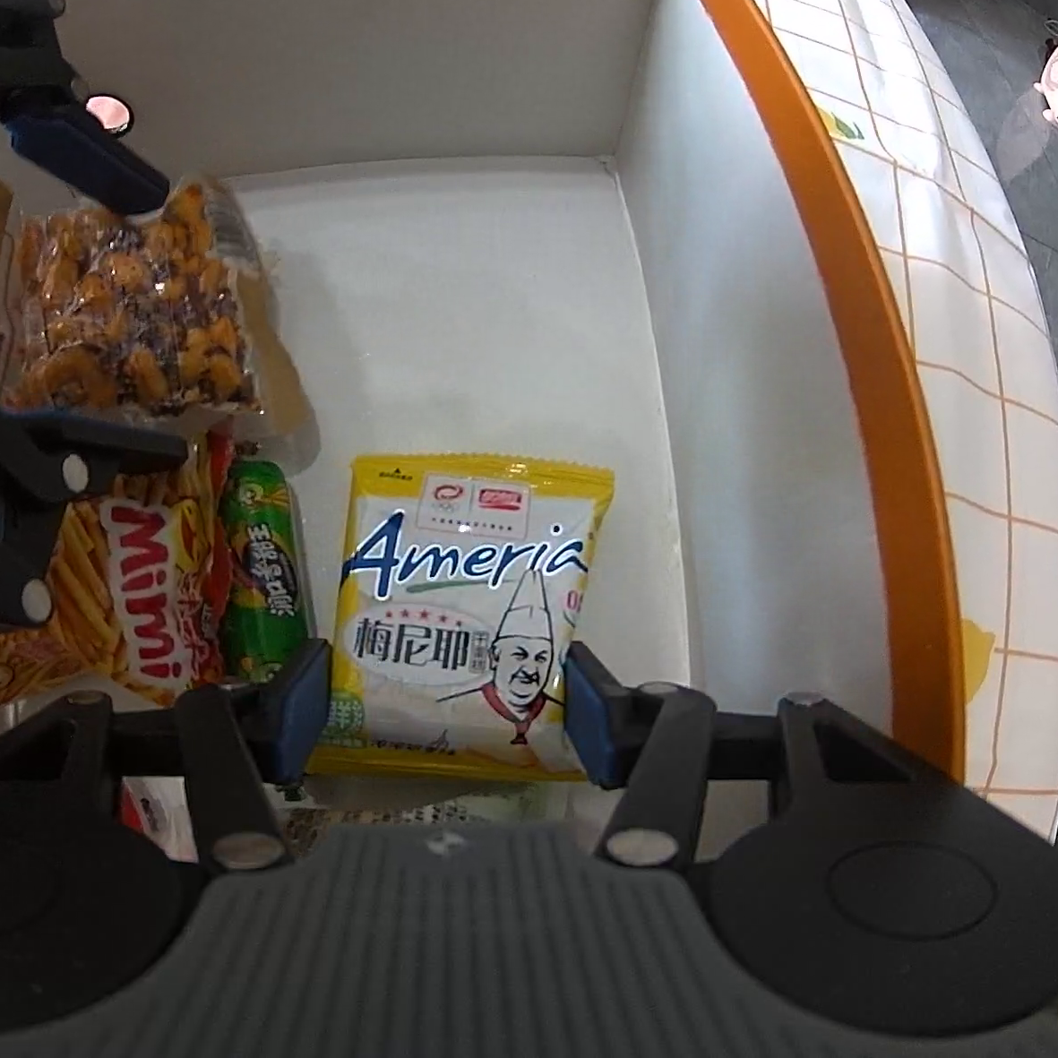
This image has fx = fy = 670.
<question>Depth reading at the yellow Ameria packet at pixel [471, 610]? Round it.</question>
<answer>5 inches</answer>
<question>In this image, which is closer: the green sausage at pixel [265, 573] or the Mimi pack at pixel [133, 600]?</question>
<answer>The Mimi pack</answer>
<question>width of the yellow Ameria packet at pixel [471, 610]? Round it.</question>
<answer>2 inches</answer>
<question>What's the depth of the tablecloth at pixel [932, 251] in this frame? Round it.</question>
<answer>8 inches</answer>
